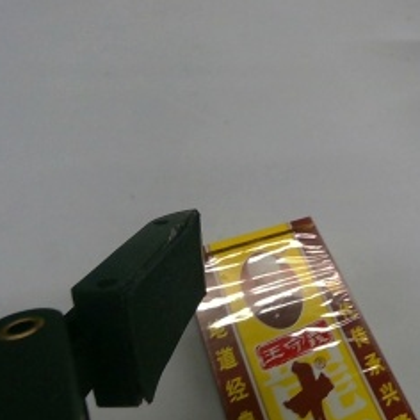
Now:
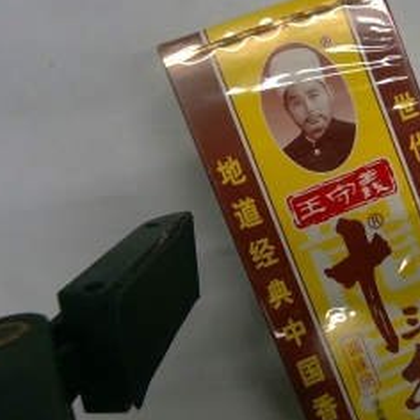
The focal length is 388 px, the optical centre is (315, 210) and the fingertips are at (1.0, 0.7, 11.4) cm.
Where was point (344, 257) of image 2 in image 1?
[298, 391]
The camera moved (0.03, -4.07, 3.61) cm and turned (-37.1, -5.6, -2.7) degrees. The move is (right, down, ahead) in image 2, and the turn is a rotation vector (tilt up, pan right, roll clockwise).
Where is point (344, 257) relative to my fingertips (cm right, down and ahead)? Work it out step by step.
Same point in image 1: (298, 391)
Lens distortion: small
With the camera's turn undone = (298, 391) rotated by (37.1, 5.6, 2.7) degrees = (335, 127)
Disparity in y = 127 - 257 = -130 px
Pixels from centre = 127 - 210 = -83 px
Depth = (focal length * move down - pixels from centre * move ahead) / disparity = (388 * (-4.07) - (-83) * 3.61) / (-130) = (-1579.16 - (-299.63)) / (-130) = -1279.53 / (-130) = 9.8 cm
Right of the camera = (x - centre x) * depth / focal length = (344 - 315) * 9.8 / 388 = 0.7 cm
Down from the camera = (y - centre y) * depth / focal length = (257 - 210) * 9.8 / 388 = 1.2 cm
Offset = (right, down, depth) - fingertips = (0.7, 1.2, 9.8) - (1.0, 0.7, 11.4) = (-0.3, 0.5, -1.6) cm
If I closed now, would that point be between the fingertips? yes
